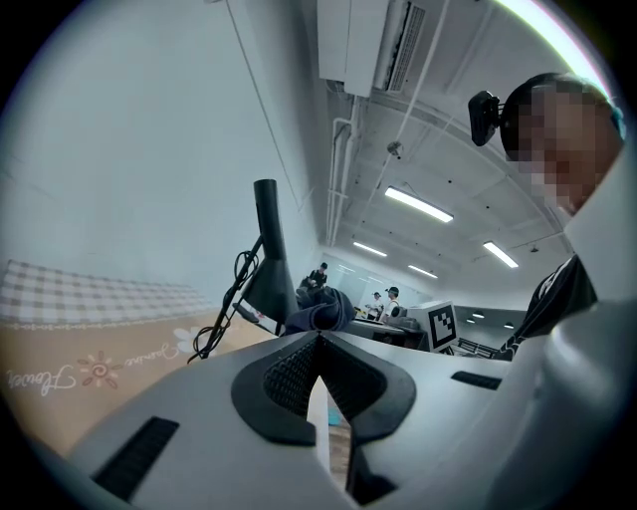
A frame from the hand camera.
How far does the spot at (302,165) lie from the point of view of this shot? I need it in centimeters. I'd estimate 197.9 centimeters.
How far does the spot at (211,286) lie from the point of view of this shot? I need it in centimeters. I'd estimate 113.3 centimeters.
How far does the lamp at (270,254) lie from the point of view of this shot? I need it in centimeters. I'd estimate 28.2 centimeters.
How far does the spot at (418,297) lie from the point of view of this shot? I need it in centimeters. I'd estimate 498.0 centimeters.
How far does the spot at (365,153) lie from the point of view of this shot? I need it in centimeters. I'd estimate 246.4 centimeters.
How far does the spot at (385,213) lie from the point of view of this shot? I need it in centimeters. I'd estimate 384.3 centimeters.
